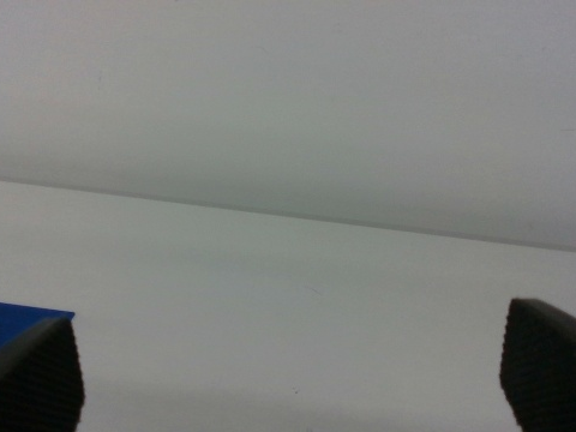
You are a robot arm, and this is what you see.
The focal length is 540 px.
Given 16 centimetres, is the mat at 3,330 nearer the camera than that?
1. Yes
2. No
2
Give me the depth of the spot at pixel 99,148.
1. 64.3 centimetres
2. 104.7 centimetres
1
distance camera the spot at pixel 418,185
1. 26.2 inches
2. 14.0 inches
1
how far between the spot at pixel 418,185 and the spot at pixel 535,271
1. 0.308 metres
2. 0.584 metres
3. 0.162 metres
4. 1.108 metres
3
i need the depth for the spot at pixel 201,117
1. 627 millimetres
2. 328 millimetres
1
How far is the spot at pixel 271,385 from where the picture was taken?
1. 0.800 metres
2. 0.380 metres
2
